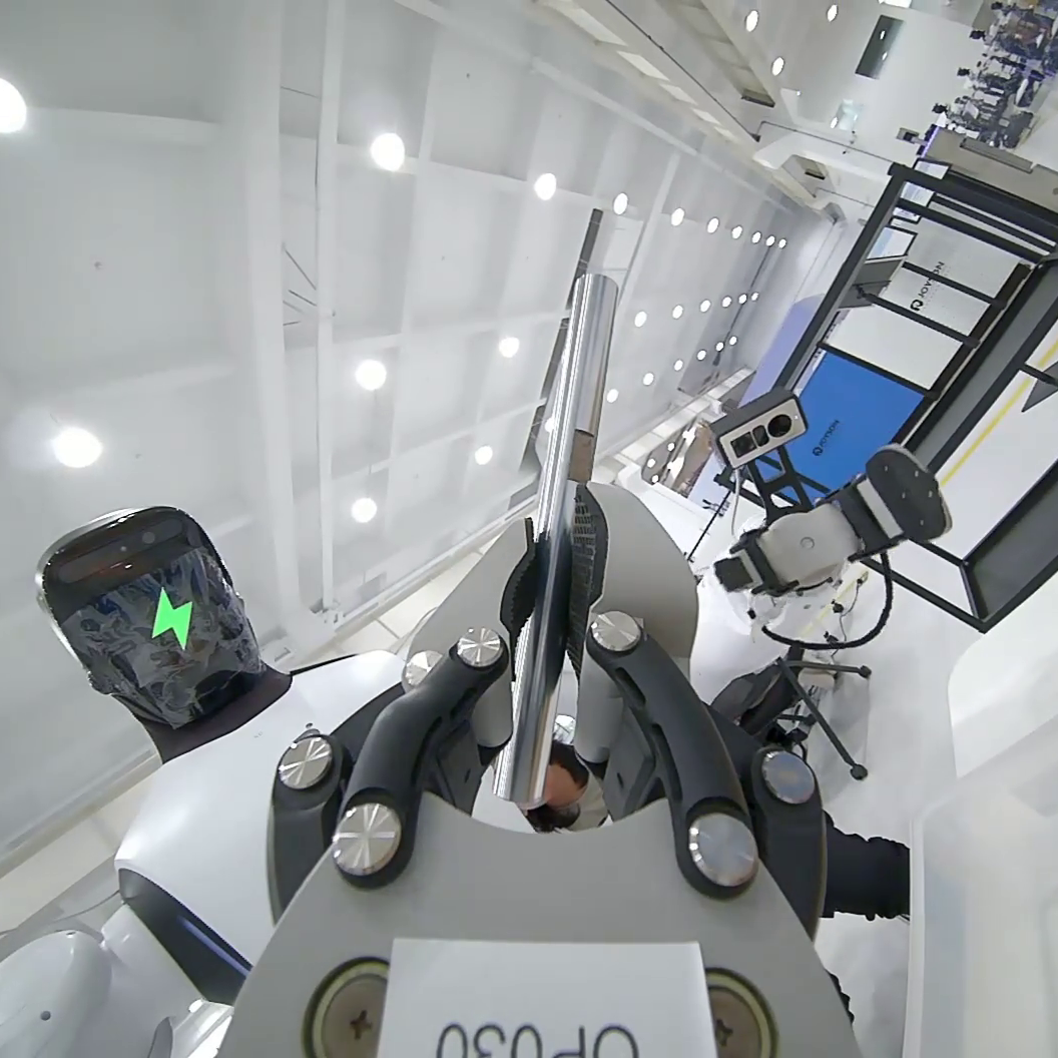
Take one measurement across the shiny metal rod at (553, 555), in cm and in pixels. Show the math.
Actual span ≈ 13.6 cm
Opposite edges: (516, 803), (595, 275)
Span in pixels = √((595 - 516)² + (803 - 275)²) = 534 px
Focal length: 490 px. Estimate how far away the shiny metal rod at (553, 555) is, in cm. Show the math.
Depth = focal length × actual span / span in pixels = 490 × 13.6 / 534 = 12.5 cm
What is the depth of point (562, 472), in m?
0.123
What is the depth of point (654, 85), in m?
4.214
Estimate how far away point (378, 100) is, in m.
2.899
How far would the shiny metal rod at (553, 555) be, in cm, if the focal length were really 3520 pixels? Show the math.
Depth = focal length × actual span / span in pixels = 3520 × 13.6 / 534 = 89.6 cm
